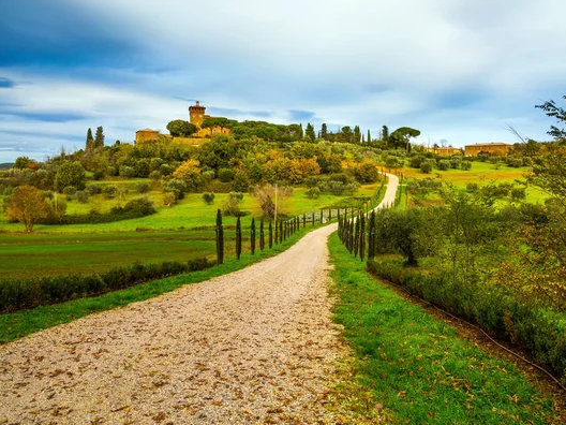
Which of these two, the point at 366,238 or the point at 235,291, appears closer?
the point at 235,291

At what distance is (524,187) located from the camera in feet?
32.2

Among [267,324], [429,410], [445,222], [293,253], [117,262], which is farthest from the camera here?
[293,253]

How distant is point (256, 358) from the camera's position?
24.6ft

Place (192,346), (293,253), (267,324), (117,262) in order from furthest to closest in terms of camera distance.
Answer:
(293,253)
(117,262)
(267,324)
(192,346)

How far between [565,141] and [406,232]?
22.7 metres

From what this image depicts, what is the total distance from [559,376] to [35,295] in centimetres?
1351

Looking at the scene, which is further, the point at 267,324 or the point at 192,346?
the point at 267,324

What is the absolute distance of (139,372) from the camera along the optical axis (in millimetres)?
6765

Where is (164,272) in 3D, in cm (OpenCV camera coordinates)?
(-586, 295, 1837)

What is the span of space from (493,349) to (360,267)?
1470cm

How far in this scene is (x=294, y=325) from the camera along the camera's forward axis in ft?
33.0

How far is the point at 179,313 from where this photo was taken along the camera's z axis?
11239mm

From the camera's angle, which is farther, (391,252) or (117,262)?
(391,252)

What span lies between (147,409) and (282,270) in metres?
16.2

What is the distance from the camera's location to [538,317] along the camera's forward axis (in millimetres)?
7078

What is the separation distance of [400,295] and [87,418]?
34.6 feet

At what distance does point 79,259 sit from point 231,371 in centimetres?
2504

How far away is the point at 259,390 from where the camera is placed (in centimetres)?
609

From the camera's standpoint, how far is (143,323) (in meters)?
10.1

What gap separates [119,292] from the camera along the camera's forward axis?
46.2 feet

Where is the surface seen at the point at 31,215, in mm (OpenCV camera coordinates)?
(-41346, 463, 61187)

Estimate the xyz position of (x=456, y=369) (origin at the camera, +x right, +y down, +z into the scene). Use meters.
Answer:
(3.00, 2.72, 6.38)
